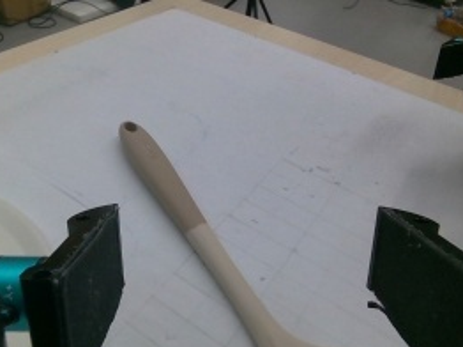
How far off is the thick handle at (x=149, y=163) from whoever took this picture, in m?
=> 0.261 metres
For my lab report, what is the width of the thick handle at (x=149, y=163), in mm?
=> 20 millimetres
